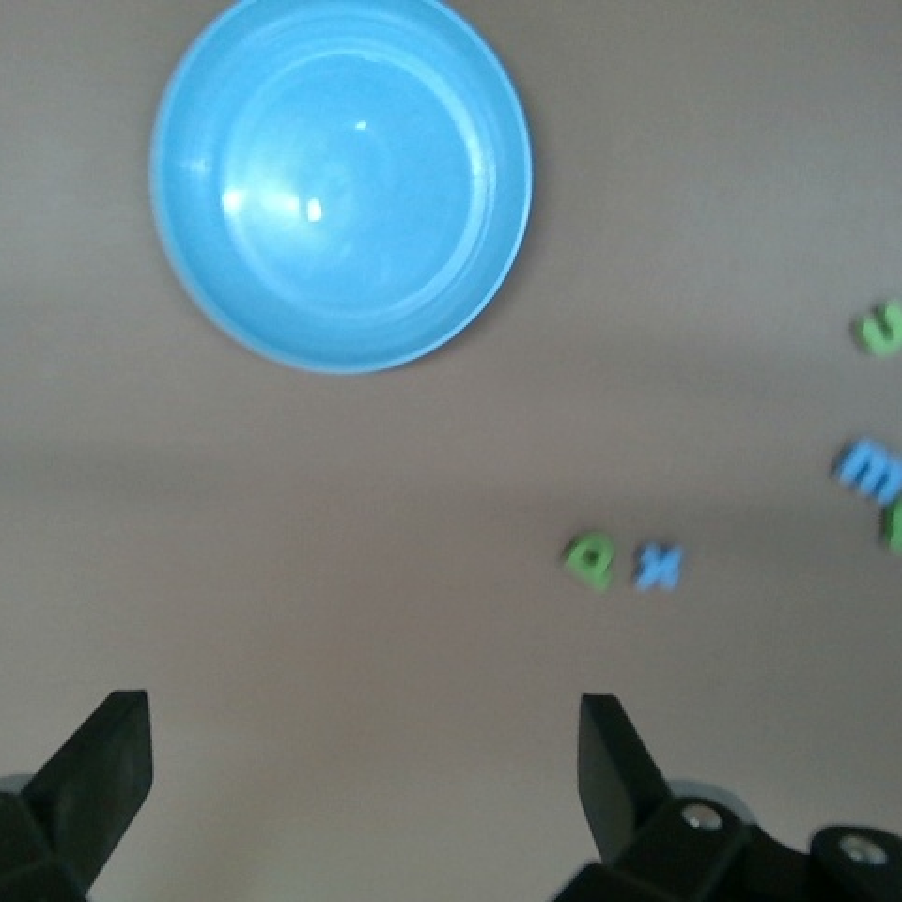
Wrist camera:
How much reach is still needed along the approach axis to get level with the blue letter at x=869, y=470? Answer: around 27.1 cm
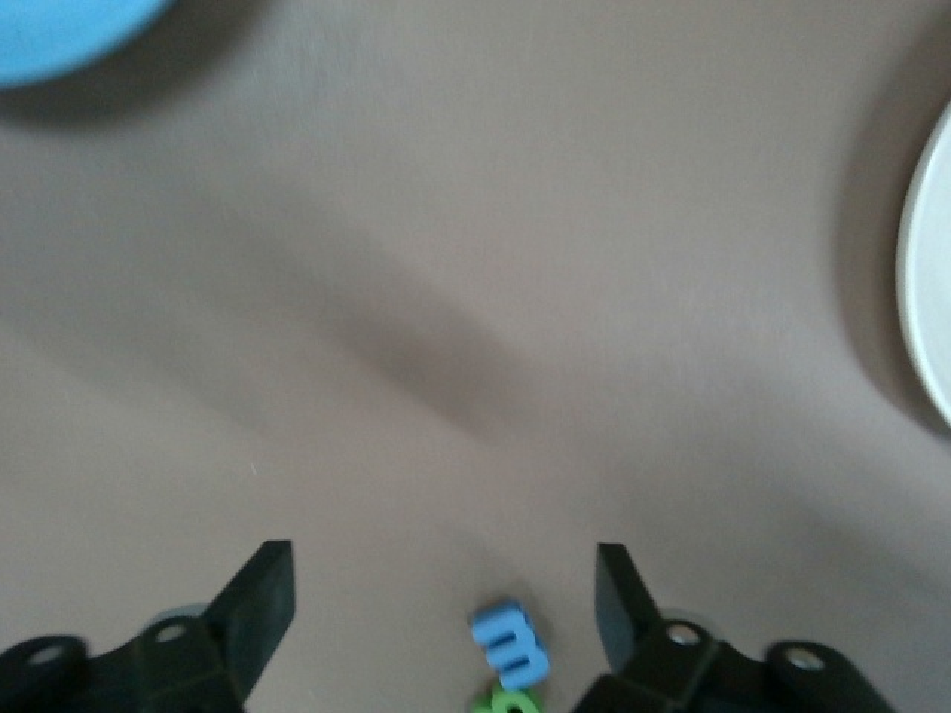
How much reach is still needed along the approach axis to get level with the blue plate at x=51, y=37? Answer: around 3.2 cm
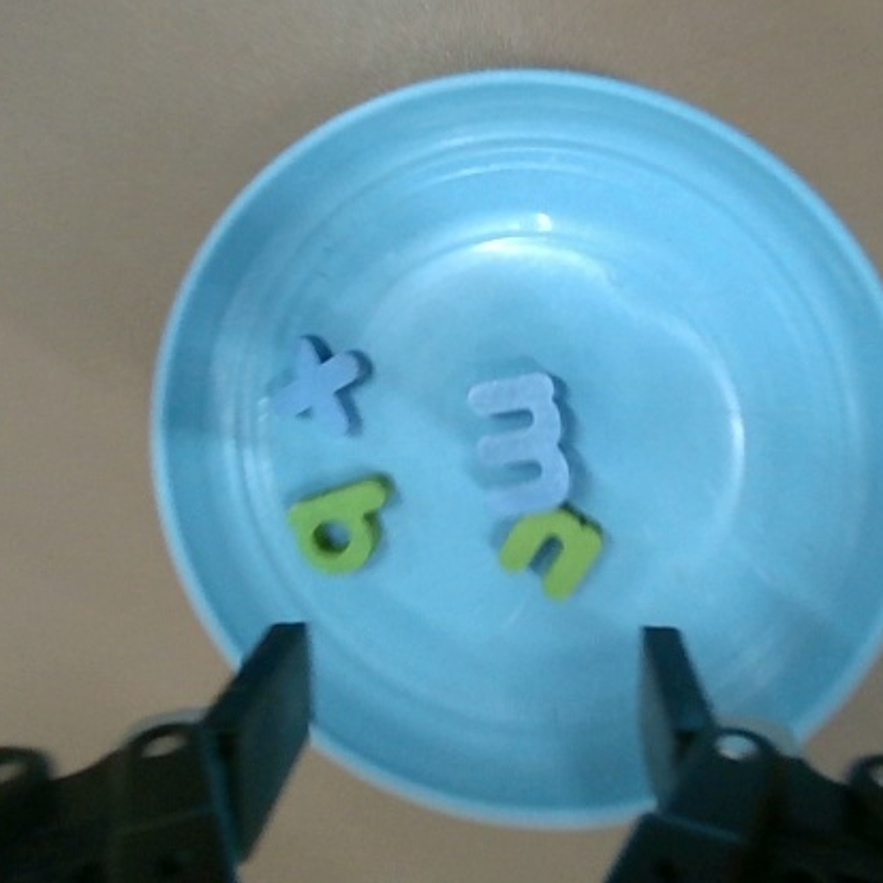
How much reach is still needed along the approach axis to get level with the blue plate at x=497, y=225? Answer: around 6.5 cm
